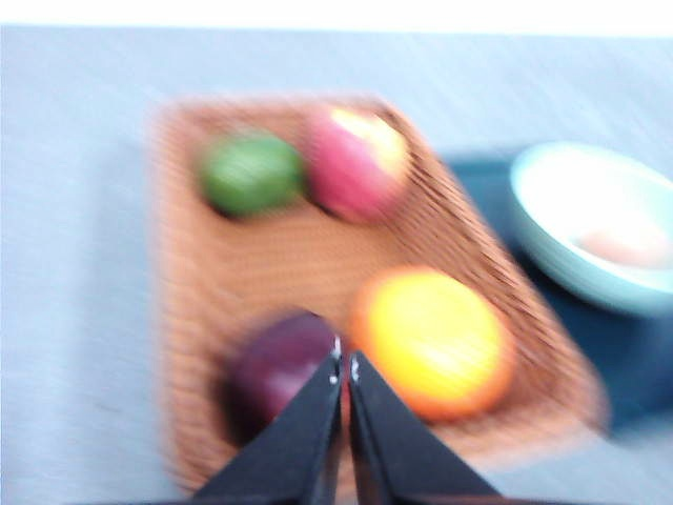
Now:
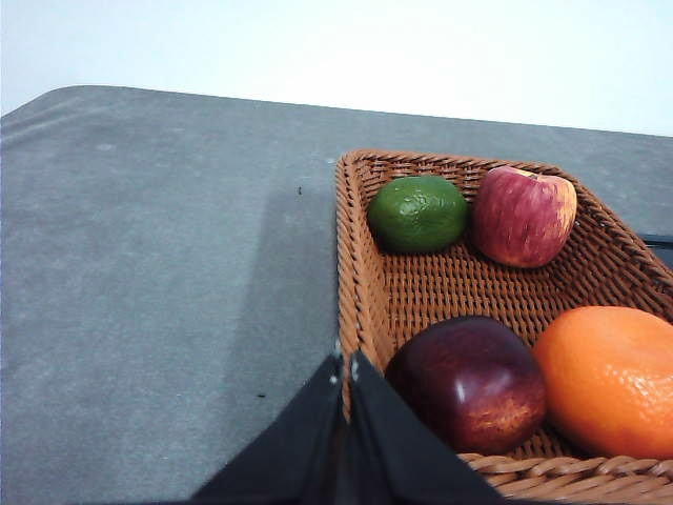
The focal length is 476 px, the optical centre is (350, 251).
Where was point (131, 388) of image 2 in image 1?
out of view
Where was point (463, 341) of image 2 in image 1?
[277, 348]
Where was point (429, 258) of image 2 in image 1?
[277, 219]
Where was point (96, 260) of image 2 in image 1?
out of view
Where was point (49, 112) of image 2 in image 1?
out of view
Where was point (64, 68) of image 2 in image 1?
out of view
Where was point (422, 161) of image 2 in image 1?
[260, 112]
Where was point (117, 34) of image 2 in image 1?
out of view
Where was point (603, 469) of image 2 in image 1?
hidden
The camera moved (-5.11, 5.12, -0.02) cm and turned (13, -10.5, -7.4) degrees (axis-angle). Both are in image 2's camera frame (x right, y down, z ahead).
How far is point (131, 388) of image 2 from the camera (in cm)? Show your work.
Same point in image 1: out of view, so can't triangulate
Estimated depth ≈ 25.2 cm
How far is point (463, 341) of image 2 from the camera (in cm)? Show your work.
Same point in image 1: (277, 348)
Lens distortion: small
Corrected for the turn = (277, 348) rotated by (-13, 10.5, 7.4) degrees = (343, 460)
Shift in x = 343 − 463 = -120 px
Pixels from centre = 343 − 350 = -7 px
Depth = (focal length × move right − pixels from centre × move ahead) / shift = (476 × (-5.11) − (-7) × (-0.02)) / (-120) = (-2432.36 − 0.14) / (-120) = -2432.5 / (-120) = 20.3 cm
